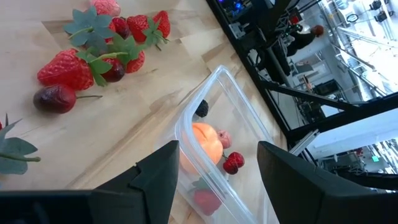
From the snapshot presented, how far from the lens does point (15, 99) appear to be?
0.130 meters

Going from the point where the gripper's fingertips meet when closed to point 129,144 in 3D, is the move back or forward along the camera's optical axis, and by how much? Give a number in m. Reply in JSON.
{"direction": "forward", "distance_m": 0.079}

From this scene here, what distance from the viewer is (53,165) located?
133 millimetres

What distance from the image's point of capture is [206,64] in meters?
0.416

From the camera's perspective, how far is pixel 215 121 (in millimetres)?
348

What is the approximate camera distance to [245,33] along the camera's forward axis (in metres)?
0.651

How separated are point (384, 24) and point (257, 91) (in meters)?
3.405

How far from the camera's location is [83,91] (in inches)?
6.72

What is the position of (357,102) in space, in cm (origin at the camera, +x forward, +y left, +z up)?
(57.5, -45.3, 3.5)

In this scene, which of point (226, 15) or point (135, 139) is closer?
point (135, 139)

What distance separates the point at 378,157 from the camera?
2794 mm

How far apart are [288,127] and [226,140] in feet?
1.632

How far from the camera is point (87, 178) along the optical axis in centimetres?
14.7

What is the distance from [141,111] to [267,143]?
15.3 centimetres

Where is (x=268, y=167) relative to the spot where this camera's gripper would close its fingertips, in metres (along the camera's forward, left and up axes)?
(-0.018, -0.021, -0.005)

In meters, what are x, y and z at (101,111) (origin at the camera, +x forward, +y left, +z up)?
(0.177, 0.088, 0.004)

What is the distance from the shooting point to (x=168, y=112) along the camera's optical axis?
9.98 inches

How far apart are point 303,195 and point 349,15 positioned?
3.880 m

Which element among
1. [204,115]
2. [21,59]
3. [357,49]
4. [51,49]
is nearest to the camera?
[21,59]

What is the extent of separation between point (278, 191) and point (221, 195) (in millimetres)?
95

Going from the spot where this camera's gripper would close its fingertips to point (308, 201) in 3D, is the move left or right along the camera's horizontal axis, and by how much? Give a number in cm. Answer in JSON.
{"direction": "right", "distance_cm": 2.5}

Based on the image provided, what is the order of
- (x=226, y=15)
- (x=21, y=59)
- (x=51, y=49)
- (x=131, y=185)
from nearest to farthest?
1. (x=131, y=185)
2. (x=21, y=59)
3. (x=51, y=49)
4. (x=226, y=15)

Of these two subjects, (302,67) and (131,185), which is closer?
(131,185)

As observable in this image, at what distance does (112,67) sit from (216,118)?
0.702 ft

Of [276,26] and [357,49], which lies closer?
[276,26]

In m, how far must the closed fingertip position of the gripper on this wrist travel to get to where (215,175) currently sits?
0.062

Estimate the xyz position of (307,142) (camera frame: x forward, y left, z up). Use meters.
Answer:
(0.629, -0.336, -0.087)
